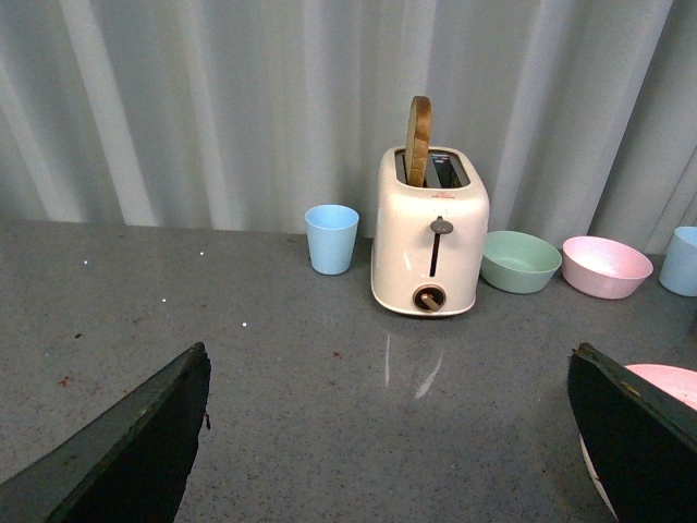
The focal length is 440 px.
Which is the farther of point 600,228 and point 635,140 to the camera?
point 600,228

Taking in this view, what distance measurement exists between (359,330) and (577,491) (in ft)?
0.90

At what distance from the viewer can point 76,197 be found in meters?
0.74

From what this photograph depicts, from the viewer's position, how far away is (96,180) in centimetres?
74.9

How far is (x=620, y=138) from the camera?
2.030 ft

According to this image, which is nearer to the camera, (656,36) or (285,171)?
(656,36)

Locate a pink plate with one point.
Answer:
(667, 381)

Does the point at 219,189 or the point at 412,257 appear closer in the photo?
the point at 412,257

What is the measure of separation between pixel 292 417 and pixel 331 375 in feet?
0.23

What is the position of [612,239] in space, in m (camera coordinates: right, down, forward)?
(0.447, -0.049, 0.728)

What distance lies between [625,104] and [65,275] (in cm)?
82.1

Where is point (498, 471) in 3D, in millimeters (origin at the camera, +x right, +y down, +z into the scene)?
(133, 180, 382)

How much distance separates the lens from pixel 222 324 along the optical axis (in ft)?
1.78

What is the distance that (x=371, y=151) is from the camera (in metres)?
0.70

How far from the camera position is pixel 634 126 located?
25.08 inches

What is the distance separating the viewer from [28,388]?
44.6 cm

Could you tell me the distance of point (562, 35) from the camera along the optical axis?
577mm

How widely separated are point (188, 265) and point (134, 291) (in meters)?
0.09
